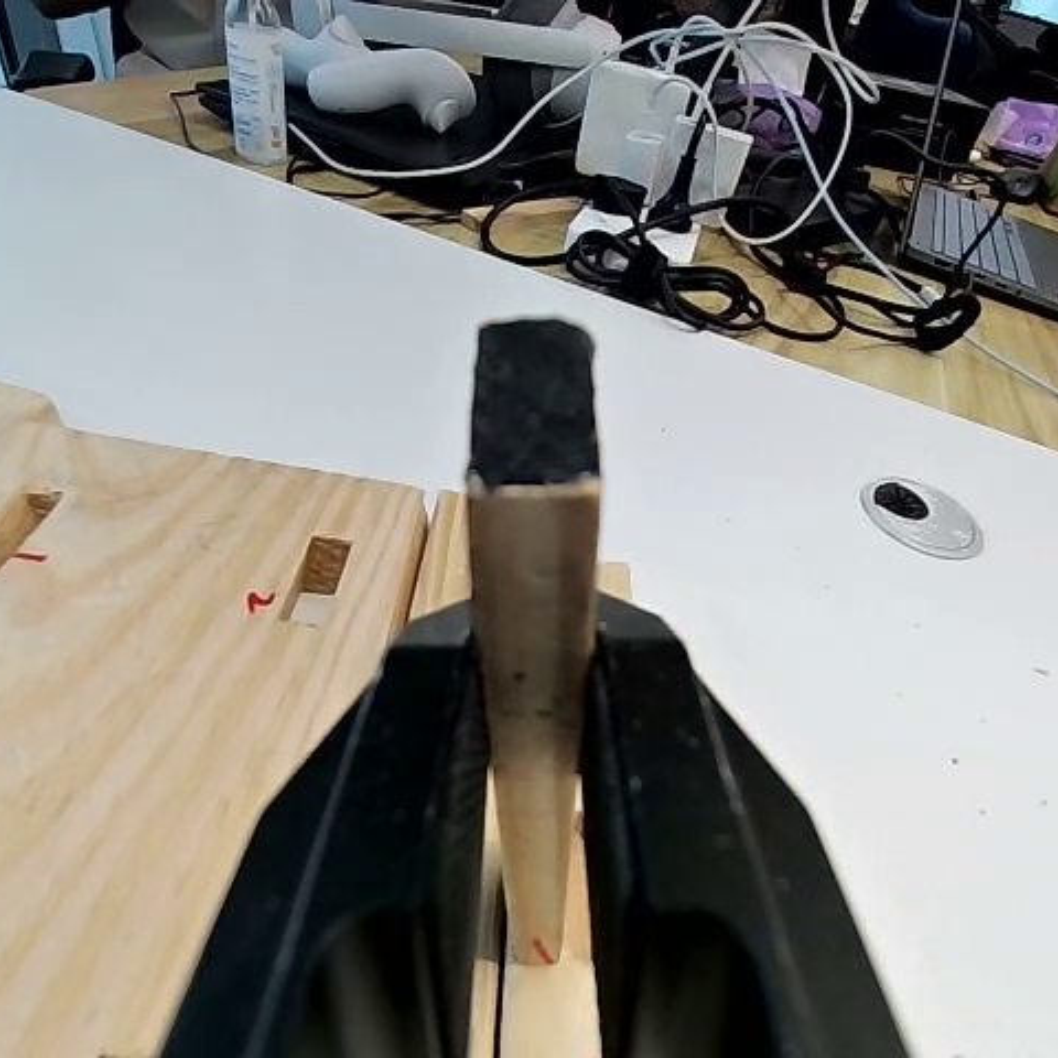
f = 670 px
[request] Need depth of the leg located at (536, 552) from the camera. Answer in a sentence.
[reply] Along the camera's viewing axis, the leg located at (536, 552) is 6.9 cm out.
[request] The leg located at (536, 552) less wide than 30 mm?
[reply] Yes.
